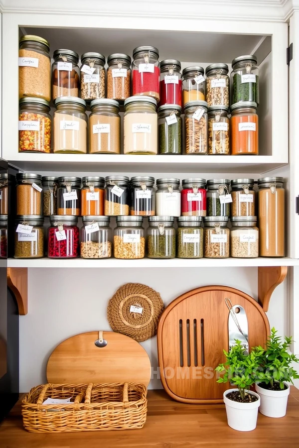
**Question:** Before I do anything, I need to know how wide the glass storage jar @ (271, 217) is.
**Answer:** Roughly 7cm.

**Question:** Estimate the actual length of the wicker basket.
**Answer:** Roughly 31cm.

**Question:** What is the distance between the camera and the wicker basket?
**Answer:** Roughly 119cm.

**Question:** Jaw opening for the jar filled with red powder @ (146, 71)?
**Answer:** Roughly 7cm.

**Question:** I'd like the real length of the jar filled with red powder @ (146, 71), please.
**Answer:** Roughly 13cm.

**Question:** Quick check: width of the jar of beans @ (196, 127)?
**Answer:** Roughly 6cm.

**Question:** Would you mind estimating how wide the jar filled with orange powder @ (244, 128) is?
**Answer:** Roughly 7cm.

